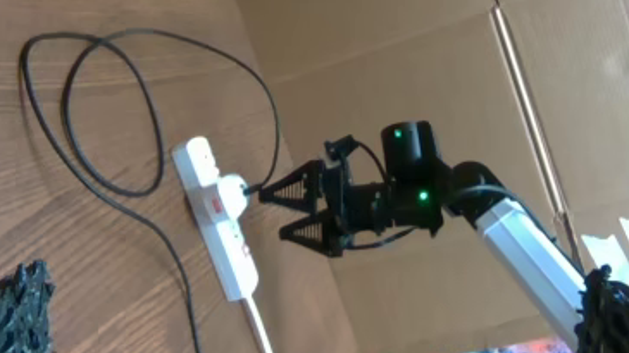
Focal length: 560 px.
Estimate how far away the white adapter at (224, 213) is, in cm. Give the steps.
Actual span ≈ 20.6 cm
Opposite edges: (195, 138), (254, 288)
Apparent span = √((254 - 195)² + (288 - 138)²) = 161 px
Distance = focal length · actual span / apparent span = 560 · 20.6 / 161 = 71.7 cm
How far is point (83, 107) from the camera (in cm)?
55.3
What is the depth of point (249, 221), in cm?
81.4
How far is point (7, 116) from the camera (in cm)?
46.0
